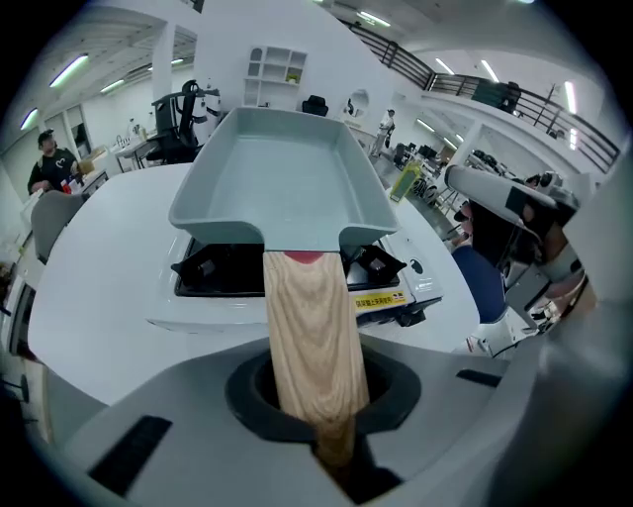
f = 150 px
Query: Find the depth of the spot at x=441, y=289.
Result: 17.7 cm.
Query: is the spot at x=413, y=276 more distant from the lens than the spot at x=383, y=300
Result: Yes.
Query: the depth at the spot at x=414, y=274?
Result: 17.7 cm.
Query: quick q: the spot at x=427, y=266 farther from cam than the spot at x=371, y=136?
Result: No.
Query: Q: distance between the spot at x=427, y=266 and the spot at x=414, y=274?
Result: 4.1 cm.
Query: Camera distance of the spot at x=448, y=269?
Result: 34.1 cm.
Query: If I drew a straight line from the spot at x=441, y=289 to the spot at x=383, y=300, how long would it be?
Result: 11.3 cm.
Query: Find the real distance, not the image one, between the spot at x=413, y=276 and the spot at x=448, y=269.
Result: 30.1 cm.
